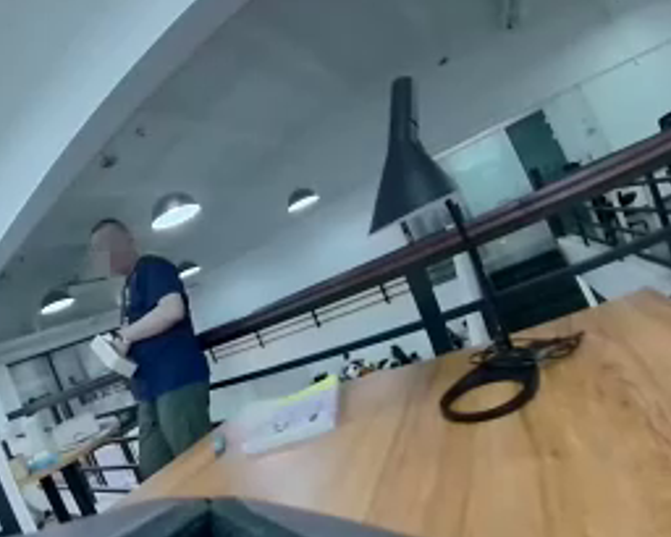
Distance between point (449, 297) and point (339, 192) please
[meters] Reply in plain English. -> Going straight from point (449, 297) to point (339, 192) covers 2.58 m.
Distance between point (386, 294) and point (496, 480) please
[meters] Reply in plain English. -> Going straight from point (386, 294) to point (496, 480) covers 6.79 m.
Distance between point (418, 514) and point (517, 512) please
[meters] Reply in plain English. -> Going straight from point (418, 514) to point (517, 512) covers 0.10 m.
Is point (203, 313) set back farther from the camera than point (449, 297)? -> yes
